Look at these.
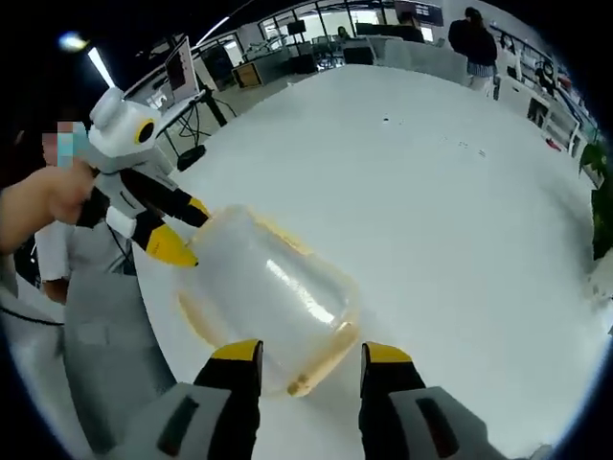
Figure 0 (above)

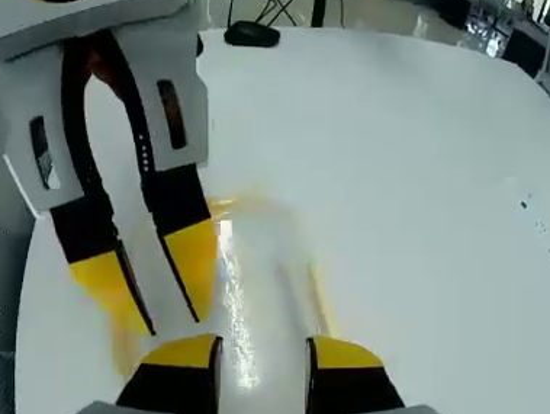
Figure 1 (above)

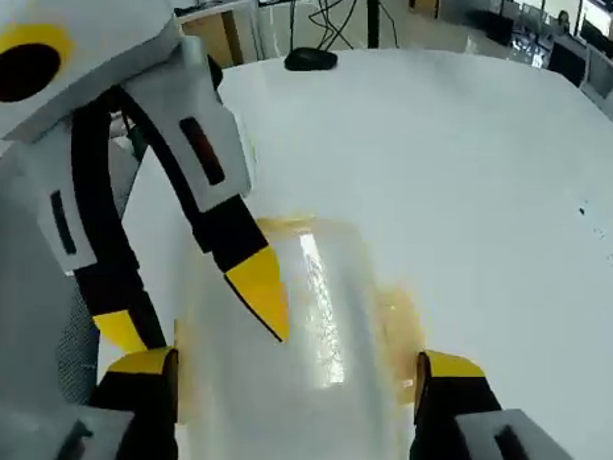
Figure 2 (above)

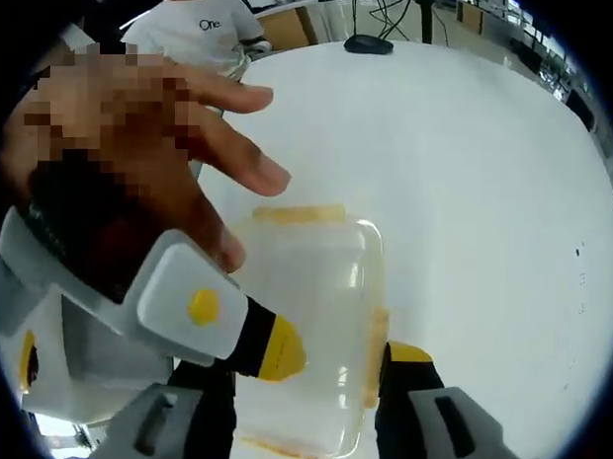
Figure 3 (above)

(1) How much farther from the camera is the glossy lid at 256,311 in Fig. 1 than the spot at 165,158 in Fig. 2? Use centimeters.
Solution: 13.7cm
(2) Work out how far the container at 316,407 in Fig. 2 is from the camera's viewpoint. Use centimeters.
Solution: 17.0cm
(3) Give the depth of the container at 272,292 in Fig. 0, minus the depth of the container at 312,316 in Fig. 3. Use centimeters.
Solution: 4.0cm
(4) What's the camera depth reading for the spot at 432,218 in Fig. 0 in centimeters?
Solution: 21.3cm
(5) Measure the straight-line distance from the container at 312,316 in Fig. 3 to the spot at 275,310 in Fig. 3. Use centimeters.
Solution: 3.8cm
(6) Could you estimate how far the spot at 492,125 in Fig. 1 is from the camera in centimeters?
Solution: 42.4cm
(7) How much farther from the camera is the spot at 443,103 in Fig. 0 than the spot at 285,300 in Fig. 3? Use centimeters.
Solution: 15.2cm
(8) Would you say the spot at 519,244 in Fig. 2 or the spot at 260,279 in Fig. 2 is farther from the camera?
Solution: The spot at 519,244 in Fig. 2
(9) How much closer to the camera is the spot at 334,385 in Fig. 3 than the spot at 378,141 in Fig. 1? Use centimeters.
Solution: 20.5cm
